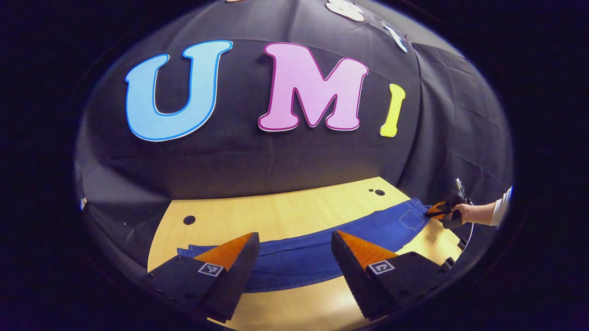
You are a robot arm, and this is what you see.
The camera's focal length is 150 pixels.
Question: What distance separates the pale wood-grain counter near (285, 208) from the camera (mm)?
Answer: About 546 mm

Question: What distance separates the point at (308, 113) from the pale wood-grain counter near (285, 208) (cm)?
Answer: About 39.5 cm

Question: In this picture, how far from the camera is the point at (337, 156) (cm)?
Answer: About 56.8 cm

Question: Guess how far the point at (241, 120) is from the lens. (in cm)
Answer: About 36.4 cm

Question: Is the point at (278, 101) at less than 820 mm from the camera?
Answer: Yes

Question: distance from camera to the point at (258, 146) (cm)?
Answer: About 43.9 cm

